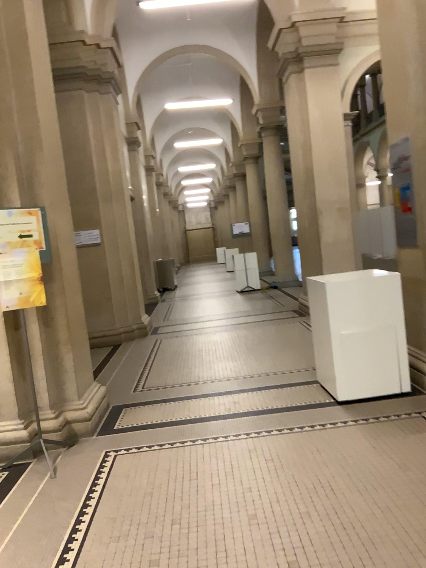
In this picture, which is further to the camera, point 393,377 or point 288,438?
point 393,377

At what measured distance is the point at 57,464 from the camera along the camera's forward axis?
3293mm

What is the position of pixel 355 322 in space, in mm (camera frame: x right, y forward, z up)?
(1140, 3809, -304)

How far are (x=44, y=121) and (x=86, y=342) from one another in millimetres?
1848

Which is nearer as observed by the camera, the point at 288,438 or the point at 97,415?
the point at 288,438

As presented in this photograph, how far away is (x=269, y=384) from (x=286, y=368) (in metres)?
0.46

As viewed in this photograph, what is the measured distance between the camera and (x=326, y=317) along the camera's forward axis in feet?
12.6

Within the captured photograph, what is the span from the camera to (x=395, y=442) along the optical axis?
307 centimetres

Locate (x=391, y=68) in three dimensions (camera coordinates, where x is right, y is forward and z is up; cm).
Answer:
(148, 395, 179)

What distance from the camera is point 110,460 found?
328 centimetres

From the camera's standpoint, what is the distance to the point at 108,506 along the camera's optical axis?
8.80ft

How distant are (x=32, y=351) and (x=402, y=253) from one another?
127 inches

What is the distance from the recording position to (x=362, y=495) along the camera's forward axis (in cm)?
251

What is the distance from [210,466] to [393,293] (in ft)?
6.47

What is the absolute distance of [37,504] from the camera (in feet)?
9.18

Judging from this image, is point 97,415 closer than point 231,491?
No

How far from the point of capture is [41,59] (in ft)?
12.2

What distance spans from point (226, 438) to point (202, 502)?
85 cm

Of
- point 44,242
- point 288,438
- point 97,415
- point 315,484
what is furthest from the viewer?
point 97,415

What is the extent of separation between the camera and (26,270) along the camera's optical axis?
3357mm

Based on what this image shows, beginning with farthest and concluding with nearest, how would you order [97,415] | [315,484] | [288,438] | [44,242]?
[97,415] → [44,242] → [288,438] → [315,484]

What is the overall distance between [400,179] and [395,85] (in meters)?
0.76

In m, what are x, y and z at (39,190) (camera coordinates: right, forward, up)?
(-1.35, 3.71, 0.72)
